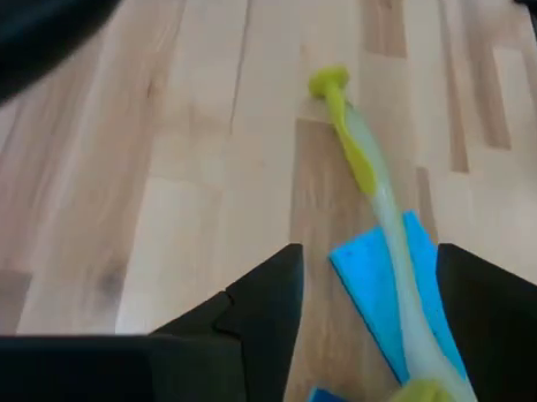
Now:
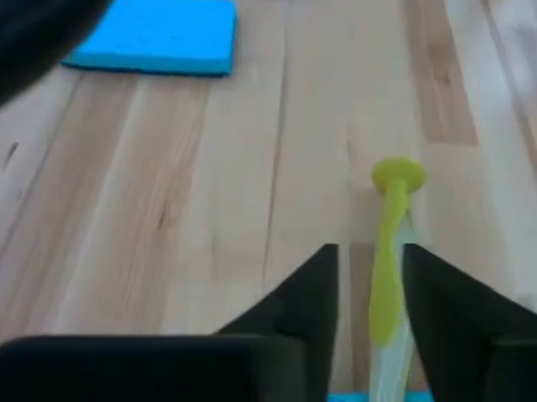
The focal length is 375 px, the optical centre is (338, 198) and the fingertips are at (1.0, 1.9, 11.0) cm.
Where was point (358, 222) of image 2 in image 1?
[306, 105]
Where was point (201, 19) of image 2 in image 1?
out of view
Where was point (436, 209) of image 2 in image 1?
[367, 101]
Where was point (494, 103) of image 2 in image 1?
[426, 25]
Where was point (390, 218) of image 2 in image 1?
[334, 107]
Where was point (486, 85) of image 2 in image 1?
[421, 11]
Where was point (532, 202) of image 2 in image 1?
[442, 104]
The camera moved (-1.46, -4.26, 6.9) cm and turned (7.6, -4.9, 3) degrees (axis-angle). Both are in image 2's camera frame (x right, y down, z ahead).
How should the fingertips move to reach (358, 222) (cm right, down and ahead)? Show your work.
In image 1: (306, 105)
Lens distortion: small
Without the rotation = (306, 105) rotated by (-7.6, 4.9, -3) degrees = (335, 158)
Parallax in y = 158 - 222 = -64 px
Pixels from centre = 158 - 198 = -40 px
Depth = (focal length * move down - pixels from centre * move ahead) / parallax = (375 * (-4.26) - (-40) * 6.9) / (-64) = (-1597.5 - (-276)) / (-64) = -1321.5 / (-64) = 20.6 cm
Right of the camera = (x - centre x) * depth / focal length = (358 - 338) * 20.6 / 375 = 1.1 cm
Down from the camera = (y - centre y) * depth / focal length = (222 - 198) * 20.6 / 375 = 1.3 cm
From the fingertips = (right, down, depth) - fingertips = (1.1, 1.3, 20.6) - (1.0, 1.9, 11.0) = (0.1, -0.6, 9.6) cm
Would the fingertips close on that exact spot? no
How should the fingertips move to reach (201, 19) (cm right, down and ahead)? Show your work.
In image 1: out of view, so can't triangulate
Depth by eye ≈ 24.6 cm
Right of the camera ≈ -9.1 cm
Down from the camera ≈ -11.9 cm
From the fingertips = (right, down, depth) - fingertips = (-9.1, -11.9, 24.6) - (1.0, 1.9, 11.0) = (-10.1, -13.8, 13.6) cm
Would the fingertips close on that exact spot? no
